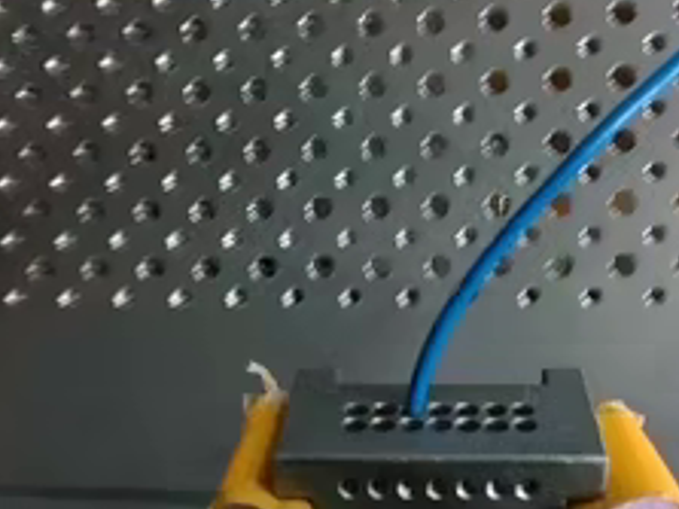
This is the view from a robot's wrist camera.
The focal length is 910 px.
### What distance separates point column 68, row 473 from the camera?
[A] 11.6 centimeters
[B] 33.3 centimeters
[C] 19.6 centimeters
B

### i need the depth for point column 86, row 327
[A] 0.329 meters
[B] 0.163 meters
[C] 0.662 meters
A

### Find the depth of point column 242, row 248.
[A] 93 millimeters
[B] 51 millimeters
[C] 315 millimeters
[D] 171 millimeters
C

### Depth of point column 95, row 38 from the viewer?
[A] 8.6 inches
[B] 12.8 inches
B

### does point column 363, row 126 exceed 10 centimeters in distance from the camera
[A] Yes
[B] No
A

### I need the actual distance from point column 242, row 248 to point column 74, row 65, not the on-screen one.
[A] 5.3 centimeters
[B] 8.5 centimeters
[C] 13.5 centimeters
B

